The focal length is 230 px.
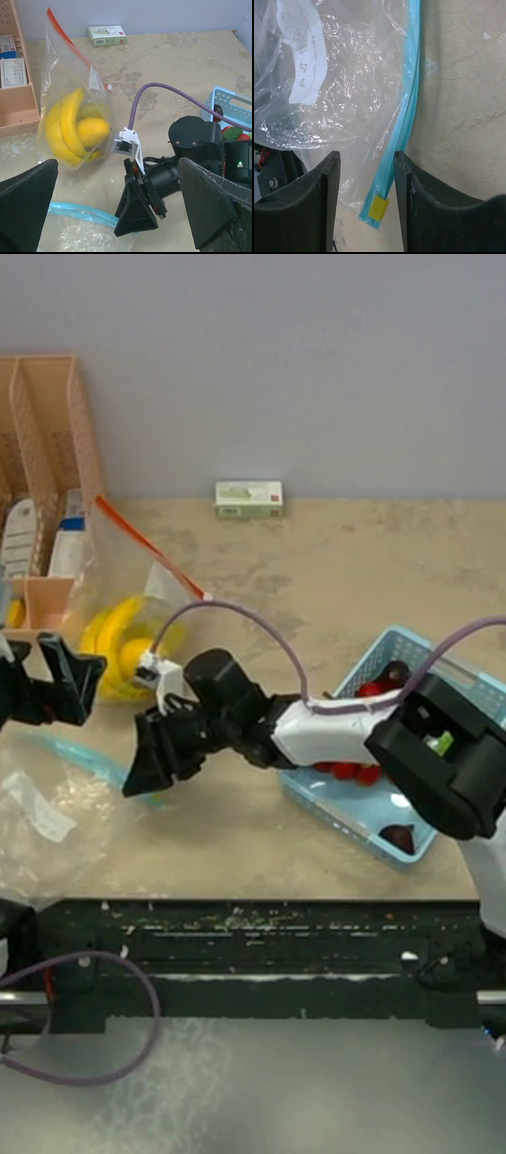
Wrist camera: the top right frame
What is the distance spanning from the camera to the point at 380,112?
194mm

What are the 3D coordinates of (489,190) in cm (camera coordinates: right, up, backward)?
(6.5, -3.8, -13.8)

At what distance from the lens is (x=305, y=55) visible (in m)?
0.249

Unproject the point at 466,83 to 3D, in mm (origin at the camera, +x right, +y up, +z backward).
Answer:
(54, 26, -146)

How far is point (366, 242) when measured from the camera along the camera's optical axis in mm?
211

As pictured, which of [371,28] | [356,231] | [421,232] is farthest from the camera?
[356,231]

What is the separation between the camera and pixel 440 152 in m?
0.158

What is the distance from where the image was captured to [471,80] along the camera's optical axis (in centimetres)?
14.4

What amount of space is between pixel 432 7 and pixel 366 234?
0.195 metres

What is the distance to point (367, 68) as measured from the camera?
0.660 feet

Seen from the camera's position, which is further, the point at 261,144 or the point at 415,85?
the point at 261,144

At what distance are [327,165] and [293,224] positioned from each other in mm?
57

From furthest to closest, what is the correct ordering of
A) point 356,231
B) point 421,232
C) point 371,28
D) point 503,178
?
point 356,231 > point 371,28 > point 503,178 > point 421,232

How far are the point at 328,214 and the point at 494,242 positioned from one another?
7.5 centimetres

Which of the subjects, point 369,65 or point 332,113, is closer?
point 369,65

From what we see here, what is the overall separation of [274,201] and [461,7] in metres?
0.150

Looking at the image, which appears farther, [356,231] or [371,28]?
[356,231]

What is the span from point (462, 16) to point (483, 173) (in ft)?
0.321

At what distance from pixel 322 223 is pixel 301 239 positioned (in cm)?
2.5

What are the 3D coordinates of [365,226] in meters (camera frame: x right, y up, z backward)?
(-0.014, -0.094, -0.213)

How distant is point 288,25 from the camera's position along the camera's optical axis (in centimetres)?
26.3

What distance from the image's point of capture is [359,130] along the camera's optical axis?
21.0 centimetres

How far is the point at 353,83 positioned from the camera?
213 millimetres
